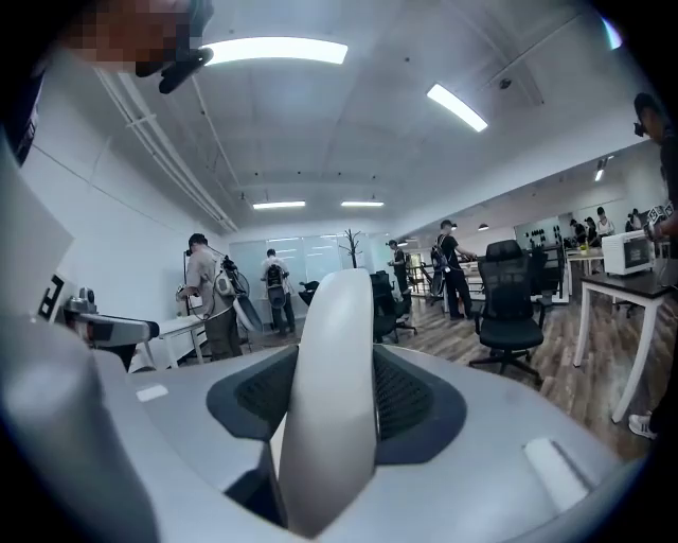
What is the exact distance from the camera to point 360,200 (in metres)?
3.93

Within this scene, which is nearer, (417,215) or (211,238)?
(211,238)

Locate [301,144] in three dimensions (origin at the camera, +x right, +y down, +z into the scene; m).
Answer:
(-0.763, -2.495, 2.691)

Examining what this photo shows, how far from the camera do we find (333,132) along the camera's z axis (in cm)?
248.1

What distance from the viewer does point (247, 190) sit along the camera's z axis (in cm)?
352.6

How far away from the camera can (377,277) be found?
201.6cm

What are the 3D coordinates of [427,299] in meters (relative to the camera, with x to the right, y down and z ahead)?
(2.495, 0.864, 4.166)

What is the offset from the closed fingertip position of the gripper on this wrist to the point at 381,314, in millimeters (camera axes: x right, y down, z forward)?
(582, 561, 1980)

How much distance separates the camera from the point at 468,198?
2846mm

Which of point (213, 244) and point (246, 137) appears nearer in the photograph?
point (246, 137)

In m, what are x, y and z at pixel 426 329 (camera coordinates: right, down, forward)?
(1.389, 0.961, 2.287)

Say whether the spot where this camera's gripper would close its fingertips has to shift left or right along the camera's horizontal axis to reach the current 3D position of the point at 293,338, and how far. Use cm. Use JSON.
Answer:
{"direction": "left", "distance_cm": 85.1}

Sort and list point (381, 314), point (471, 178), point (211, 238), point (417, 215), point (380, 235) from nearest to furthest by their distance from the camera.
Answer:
point (381, 314) < point (471, 178) < point (211, 238) < point (417, 215) < point (380, 235)

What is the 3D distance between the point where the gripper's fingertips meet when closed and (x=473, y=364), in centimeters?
188.8

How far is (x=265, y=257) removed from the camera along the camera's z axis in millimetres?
4325

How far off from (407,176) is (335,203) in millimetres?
2404

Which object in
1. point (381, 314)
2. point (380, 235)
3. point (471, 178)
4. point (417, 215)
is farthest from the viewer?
point (380, 235)

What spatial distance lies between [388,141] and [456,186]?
74.75 inches

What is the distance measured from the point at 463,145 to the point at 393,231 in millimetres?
3438

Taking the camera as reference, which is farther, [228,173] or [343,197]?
[343,197]

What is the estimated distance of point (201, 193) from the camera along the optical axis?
2103mm

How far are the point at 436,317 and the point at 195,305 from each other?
4.23m

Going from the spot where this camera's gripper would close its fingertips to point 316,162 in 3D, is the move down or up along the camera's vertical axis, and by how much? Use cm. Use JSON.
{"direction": "up", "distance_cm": 254.4}

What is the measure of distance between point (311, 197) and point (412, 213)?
3.15 meters

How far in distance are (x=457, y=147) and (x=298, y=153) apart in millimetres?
3700

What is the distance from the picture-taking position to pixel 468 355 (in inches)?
51.17

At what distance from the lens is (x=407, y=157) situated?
3346 mm
